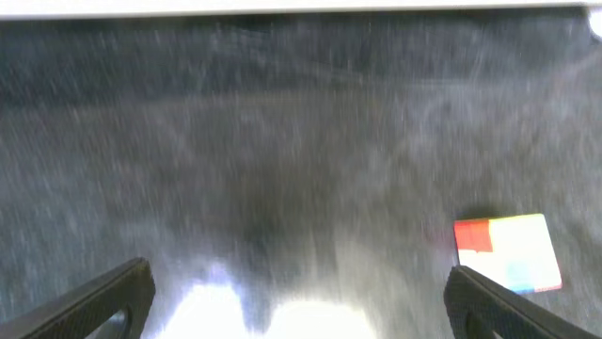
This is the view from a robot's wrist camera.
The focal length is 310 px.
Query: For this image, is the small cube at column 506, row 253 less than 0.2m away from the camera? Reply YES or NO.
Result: NO.
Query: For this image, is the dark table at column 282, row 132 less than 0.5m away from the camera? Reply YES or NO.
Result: YES.
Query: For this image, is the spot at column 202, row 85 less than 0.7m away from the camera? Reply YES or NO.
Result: YES.
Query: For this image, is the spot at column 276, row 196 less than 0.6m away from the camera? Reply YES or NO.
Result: YES.
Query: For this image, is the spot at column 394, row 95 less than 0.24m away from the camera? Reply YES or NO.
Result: NO.
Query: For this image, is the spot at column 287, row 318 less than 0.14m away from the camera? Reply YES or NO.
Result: NO.
